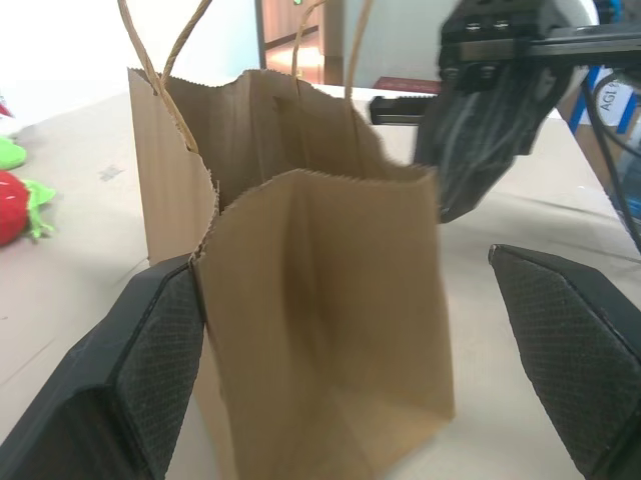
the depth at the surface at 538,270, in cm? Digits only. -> 8.1
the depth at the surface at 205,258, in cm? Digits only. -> 8.8
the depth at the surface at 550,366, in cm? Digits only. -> 7.5
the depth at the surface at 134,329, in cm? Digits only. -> 6.2
